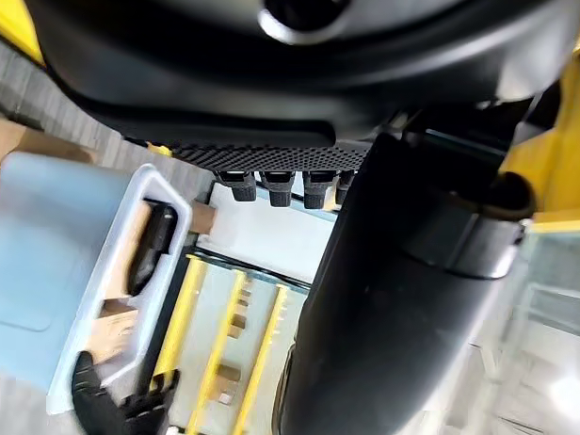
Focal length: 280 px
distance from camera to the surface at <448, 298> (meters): 0.05
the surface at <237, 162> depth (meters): 0.09
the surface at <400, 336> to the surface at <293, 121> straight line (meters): 0.05
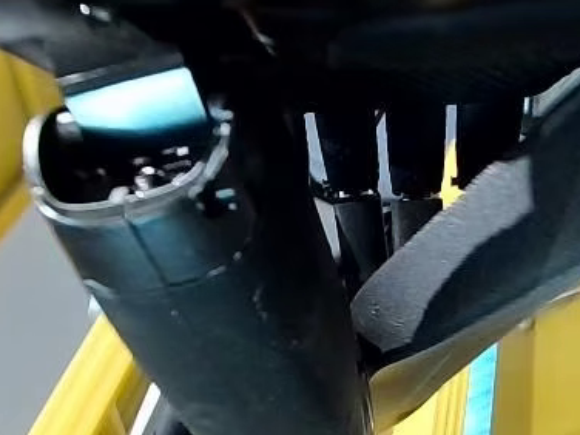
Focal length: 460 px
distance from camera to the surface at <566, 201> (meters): 0.06
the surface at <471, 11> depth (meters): 0.05
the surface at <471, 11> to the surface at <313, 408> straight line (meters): 0.06
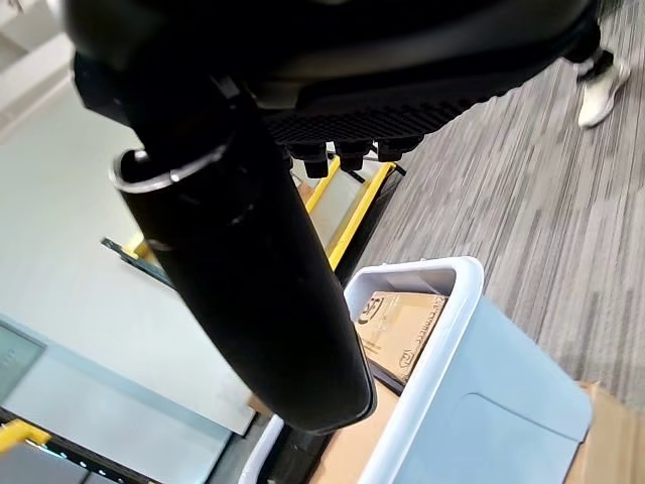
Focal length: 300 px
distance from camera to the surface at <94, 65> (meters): 0.04
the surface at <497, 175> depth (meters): 1.42
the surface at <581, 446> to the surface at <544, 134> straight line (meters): 1.29
